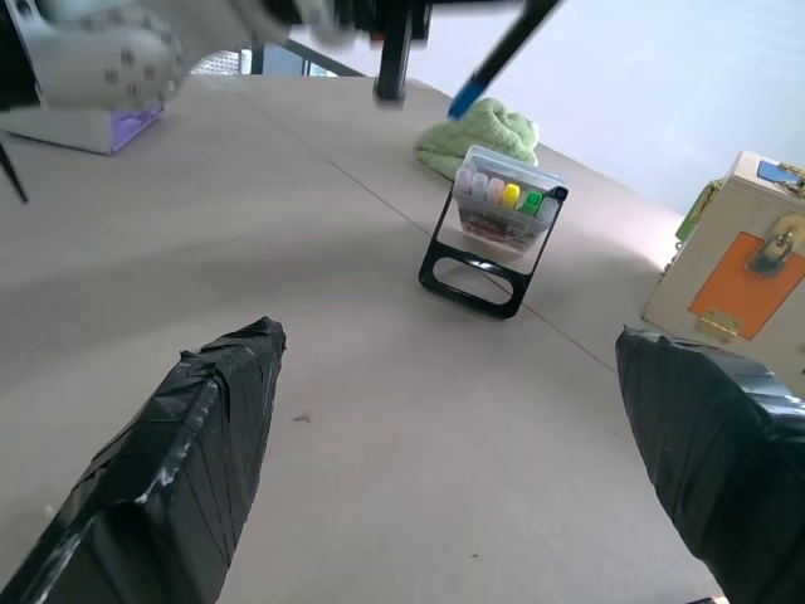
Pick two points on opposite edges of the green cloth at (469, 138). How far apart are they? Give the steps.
Actual span ~ 13.7 cm
Opposite edges: (415, 148), (536, 126)
Span in pixels = sqrt((536 - 415)**2 + (148 - 126)**2) = 123 px
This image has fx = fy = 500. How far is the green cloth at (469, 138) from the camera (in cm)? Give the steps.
Depth = focal length * actual span / span in pixels = 500 * 13.7 / 123 = 55.7 cm
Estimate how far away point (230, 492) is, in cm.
7.3
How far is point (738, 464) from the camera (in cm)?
6.4
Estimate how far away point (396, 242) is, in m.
0.413
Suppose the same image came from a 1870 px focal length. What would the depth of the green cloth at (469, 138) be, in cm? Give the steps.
Depth = focal length * actual span / span in pixels = 1870 * 13.7 / 123 = 208.3 cm
